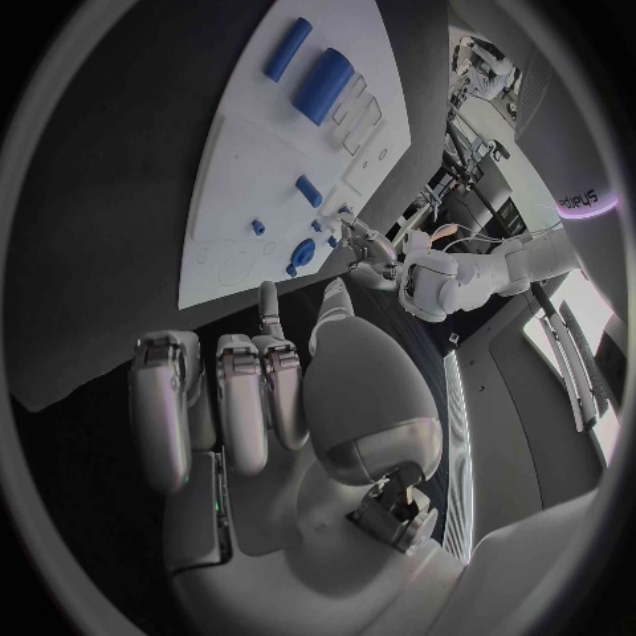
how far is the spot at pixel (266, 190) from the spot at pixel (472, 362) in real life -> 316.5 centimeters
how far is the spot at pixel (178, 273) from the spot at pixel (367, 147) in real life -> 32.3 centimeters
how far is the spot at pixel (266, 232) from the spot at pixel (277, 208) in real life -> 3.4 centimeters
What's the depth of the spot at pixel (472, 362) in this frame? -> 204.6 centimeters
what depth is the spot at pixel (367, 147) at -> 23.7 centimeters
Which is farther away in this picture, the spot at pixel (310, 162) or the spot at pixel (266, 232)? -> the spot at pixel (266, 232)
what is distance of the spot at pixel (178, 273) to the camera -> 18.7 centimeters
